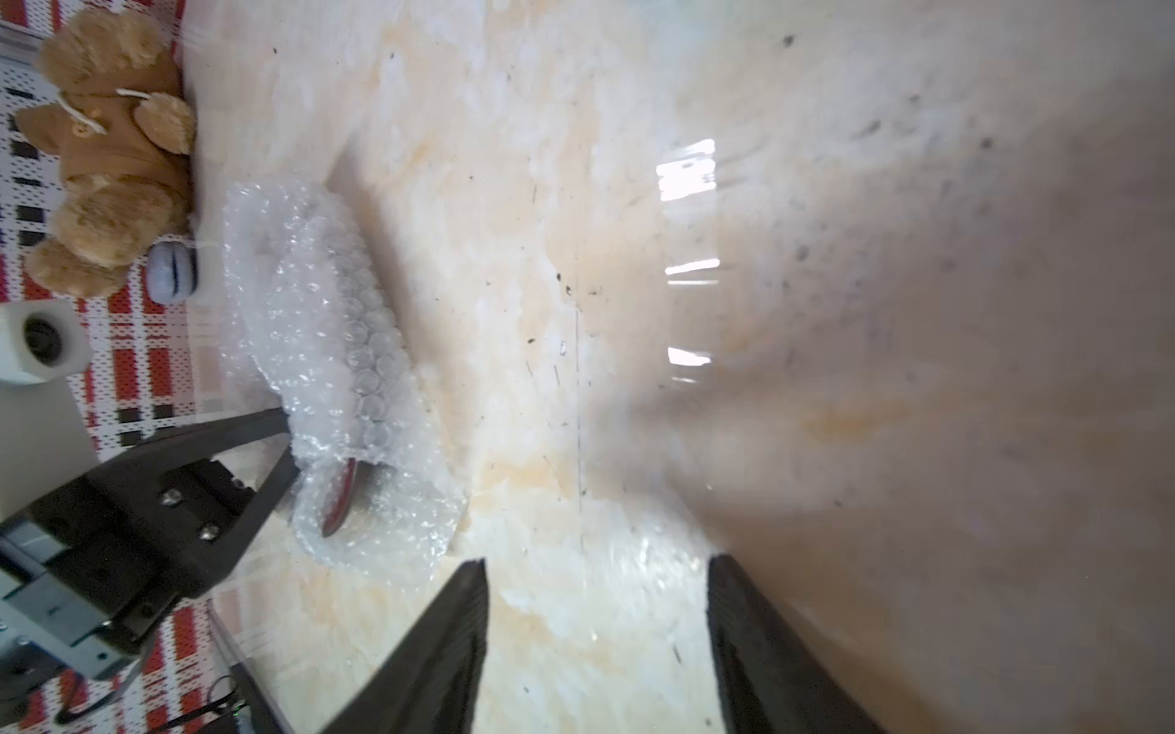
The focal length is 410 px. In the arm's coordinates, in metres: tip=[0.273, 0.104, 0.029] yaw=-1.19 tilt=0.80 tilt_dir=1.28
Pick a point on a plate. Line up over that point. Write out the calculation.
Plate: pixel (346, 495)
Going straight down, the gripper lands at: (646, 559)
Gap right in the picture ≈ -0.139 m
Gap up in the picture ≈ -0.005 m, ignoring height (the point only appears above the landing spot because of the viewpoint)
Picture right, in the arm's axes = (cos(yaw), sin(yaw)) = (cos(-1.19), sin(-1.19)) = (0.372, -0.928)
Picture up, in the arm's axes = (-sin(yaw), cos(yaw)) = (0.928, 0.372)
Move = gap right × picture right + gap up × picture up = -0.139 × (0.372, -0.928) + (-0.005) × (0.928, 0.372) = (-0.056, 0.127) m
New position = tip + move = (0.273, 0.104) + (-0.056, 0.127) = (0.217, 0.231) m
Distance to move = √((-0.056)² + 0.127²) = 0.139 m
Lined up before the move (within 0.02 m)? 0.139 ≥ 0.02, so no
